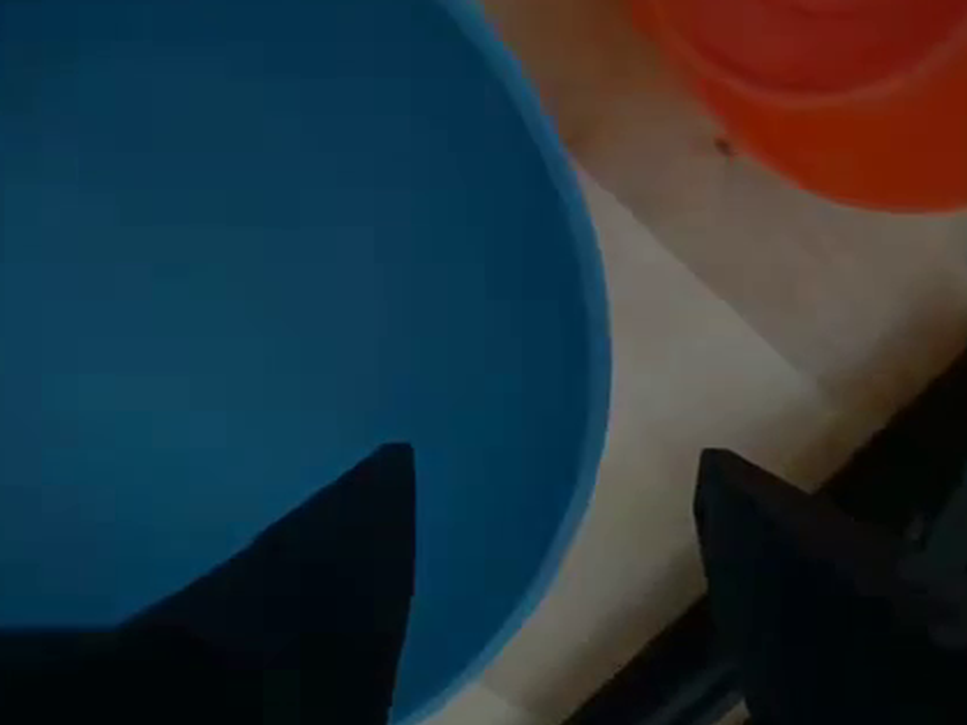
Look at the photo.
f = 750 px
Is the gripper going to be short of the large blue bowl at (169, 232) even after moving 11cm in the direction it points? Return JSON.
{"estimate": false}

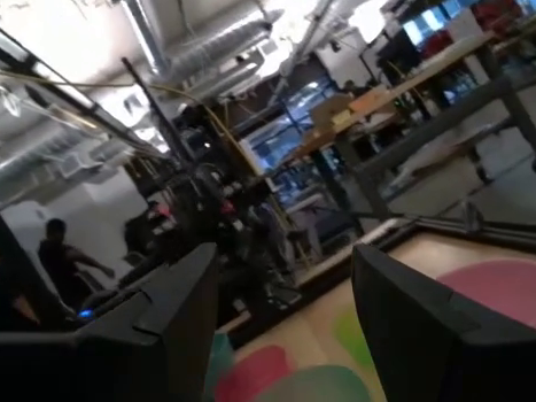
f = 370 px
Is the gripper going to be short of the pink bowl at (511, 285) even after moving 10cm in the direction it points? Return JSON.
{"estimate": true}

